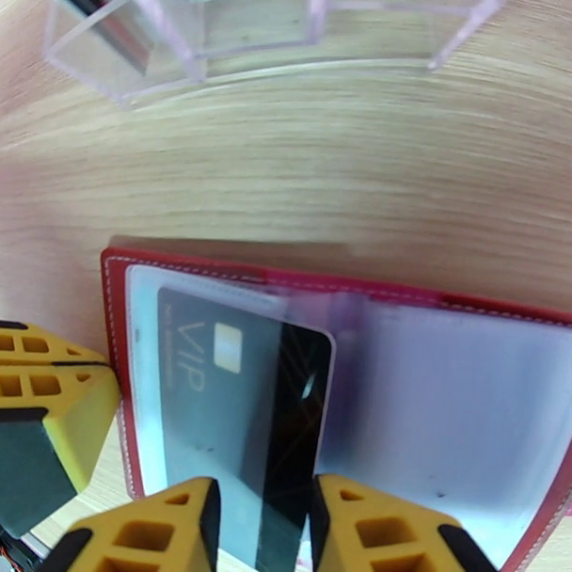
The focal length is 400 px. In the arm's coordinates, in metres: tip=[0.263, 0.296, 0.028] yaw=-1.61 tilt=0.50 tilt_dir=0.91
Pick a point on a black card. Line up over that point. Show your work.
Black card: at (246, 405)
Going straight down, the gripper lands at: (269, 489)
Error right in the picture ≈ -0.007 m
Error up in the picture ≈ 0.022 m
Picture right, in the arm's axes = (cos(yaw), sin(yaw)) = (cos(-1.61), sin(-1.61)) = (-0.039, -0.999)
Picture up, in the arm's axes = (-sin(yaw), cos(yaw)) = (0.999, -0.039)
Move = error right · picture right + error up · picture up = -0.007 · (-0.039, -0.999) + 0.022 · (0.999, -0.039) = (0.022, 0.006) m
New position = tip + move = (0.263, 0.296) + (0.022, 0.006) = (0.285, 0.302) m
Length of the move = √(0.022² + 0.006²) = 0.023 m
Lined up already (within 0.02 m)? 0.023 ≥ 0.02, so no
